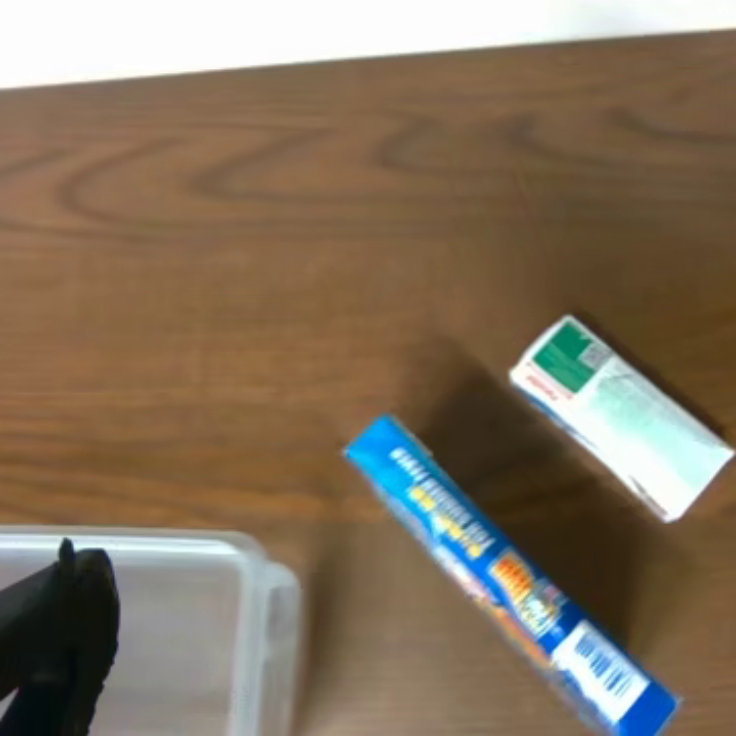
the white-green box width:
5.3 centimetres.
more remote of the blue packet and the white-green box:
The white-green box.
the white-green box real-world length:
12.0 centimetres.
